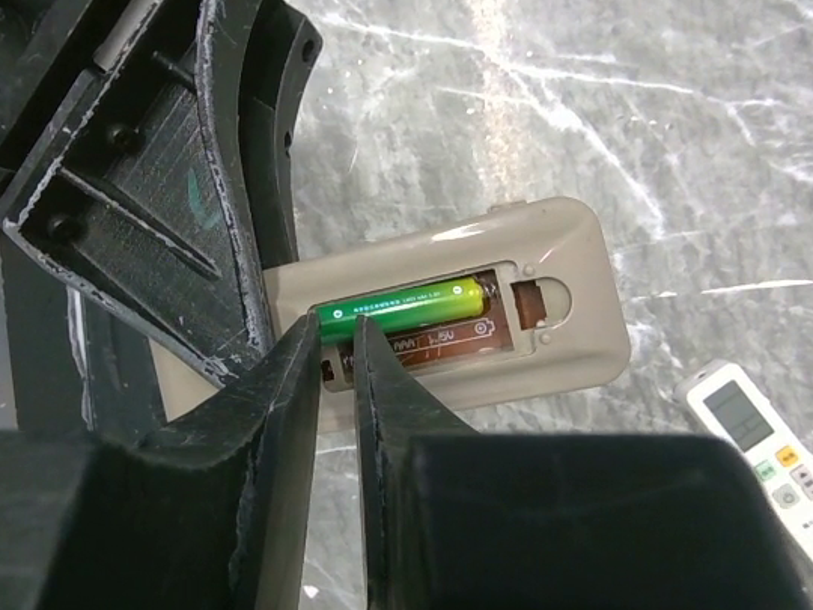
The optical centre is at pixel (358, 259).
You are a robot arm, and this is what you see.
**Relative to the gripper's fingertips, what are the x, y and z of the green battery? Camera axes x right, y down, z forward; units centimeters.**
[2.8, -0.8, 0.1]

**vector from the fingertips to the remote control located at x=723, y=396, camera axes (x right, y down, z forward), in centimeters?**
[21.5, 6.0, 18.6]

